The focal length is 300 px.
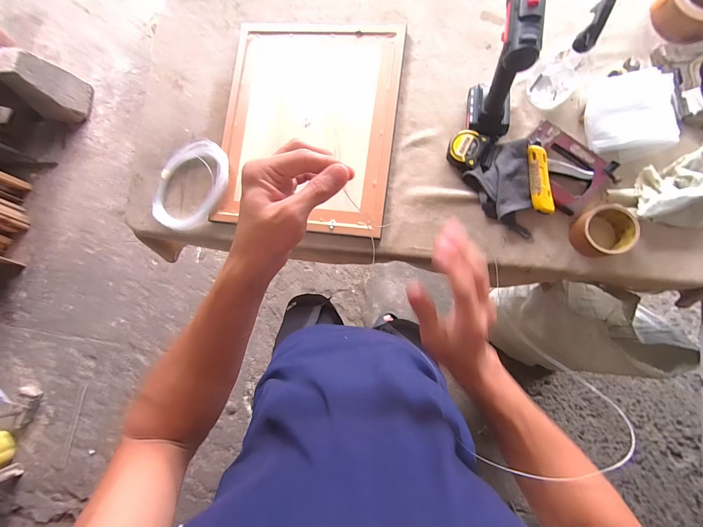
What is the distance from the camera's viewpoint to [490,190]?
1.893 ft

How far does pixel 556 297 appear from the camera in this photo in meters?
0.657

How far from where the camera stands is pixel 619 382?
48.06 inches

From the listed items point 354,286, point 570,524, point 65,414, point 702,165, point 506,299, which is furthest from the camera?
point 65,414

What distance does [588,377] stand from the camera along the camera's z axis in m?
1.242

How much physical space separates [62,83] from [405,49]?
1.853 metres

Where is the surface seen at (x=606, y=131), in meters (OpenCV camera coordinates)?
(0.466, -0.241, 0.549)

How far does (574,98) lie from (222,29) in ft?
2.630

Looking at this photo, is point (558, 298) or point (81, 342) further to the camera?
point (81, 342)

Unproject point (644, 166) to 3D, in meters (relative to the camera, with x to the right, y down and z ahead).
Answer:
(0.557, -0.184, 0.571)

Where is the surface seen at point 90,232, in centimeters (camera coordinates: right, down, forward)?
(-139.9, -16.8, 161.0)

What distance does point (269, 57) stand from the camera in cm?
68.0

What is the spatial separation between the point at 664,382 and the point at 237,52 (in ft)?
6.077

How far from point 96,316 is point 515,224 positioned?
6.133 ft

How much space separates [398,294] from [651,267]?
883 millimetres

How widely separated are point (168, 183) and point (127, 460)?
610 millimetres

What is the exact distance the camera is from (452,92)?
2.101ft

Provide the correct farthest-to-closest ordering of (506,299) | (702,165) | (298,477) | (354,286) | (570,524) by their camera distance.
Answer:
(354,286) > (506,299) > (702,165) > (570,524) > (298,477)

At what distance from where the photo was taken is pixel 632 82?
1.862 feet

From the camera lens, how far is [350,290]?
1397mm

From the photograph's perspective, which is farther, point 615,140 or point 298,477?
point 615,140

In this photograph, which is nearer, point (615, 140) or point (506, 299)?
point (615, 140)

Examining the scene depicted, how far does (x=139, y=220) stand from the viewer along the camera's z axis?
69.4 centimetres
